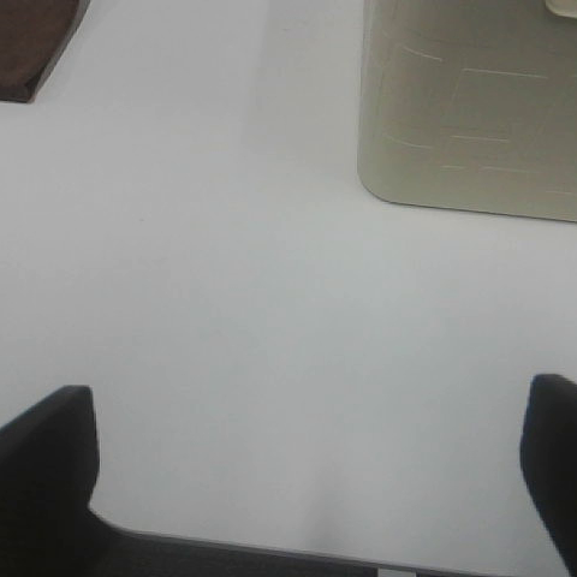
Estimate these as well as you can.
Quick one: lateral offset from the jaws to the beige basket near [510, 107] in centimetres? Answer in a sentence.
With respect to the gripper tips, the lateral displacement of the beige basket near [510, 107] is 11.9 cm to the right.

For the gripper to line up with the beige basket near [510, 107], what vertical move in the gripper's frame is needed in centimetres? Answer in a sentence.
Seen from the wrist camera, the beige basket near [510, 107] sits off the gripper axis vertically, at 3.6 cm up.

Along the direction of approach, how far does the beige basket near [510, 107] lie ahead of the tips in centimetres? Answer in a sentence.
Along where the gripper points, the separation between its tips and the beige basket near [510, 107] is 24.2 cm.

